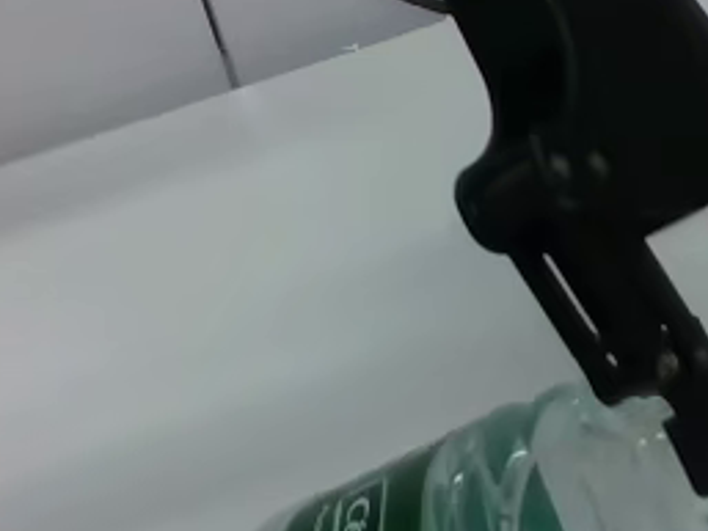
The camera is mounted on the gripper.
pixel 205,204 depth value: 76.6cm
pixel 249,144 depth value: 81.7cm
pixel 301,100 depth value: 85.3cm
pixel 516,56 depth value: 33.0cm
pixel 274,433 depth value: 57.6cm
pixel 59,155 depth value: 86.6cm
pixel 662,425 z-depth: 34.1cm
